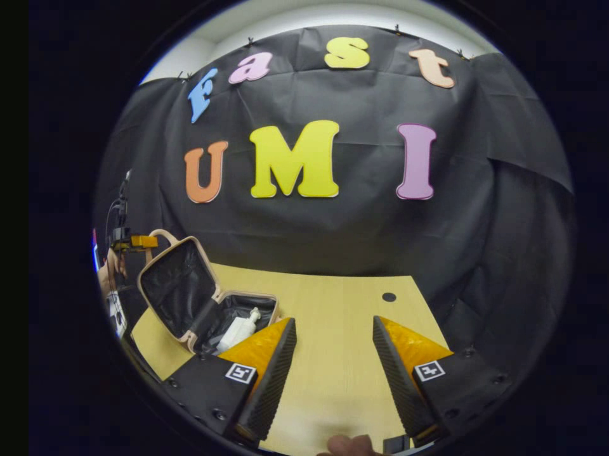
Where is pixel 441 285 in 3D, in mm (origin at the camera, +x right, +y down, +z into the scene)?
(686, 319, 844)

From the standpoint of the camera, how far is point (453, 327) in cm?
85.3

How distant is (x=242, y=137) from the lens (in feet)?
2.64

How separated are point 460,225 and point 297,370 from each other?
897mm

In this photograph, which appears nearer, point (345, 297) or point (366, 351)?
point (366, 351)

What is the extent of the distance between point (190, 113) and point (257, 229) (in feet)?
2.72

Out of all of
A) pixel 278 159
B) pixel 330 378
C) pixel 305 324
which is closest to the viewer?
pixel 330 378

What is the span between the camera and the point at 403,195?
73.4 centimetres

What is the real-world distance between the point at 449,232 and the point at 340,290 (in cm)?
56.4

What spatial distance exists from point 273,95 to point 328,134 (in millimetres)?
328

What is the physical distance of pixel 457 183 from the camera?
2.259 ft

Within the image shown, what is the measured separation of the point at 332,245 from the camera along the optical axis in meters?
0.87

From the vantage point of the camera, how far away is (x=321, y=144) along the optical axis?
74.2 centimetres

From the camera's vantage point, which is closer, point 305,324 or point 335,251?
point 305,324

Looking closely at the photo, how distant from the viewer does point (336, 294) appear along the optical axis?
76.0 cm

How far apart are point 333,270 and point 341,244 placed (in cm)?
15.1

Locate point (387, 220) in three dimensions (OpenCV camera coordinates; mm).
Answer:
(330, -42, 785)

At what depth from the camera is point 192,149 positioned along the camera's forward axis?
2.891ft

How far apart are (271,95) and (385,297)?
1.05 m

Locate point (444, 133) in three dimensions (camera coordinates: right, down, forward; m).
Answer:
(0.533, -0.449, 0.616)

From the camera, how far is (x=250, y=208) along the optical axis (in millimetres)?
890

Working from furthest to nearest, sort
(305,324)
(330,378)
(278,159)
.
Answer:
(278,159)
(305,324)
(330,378)
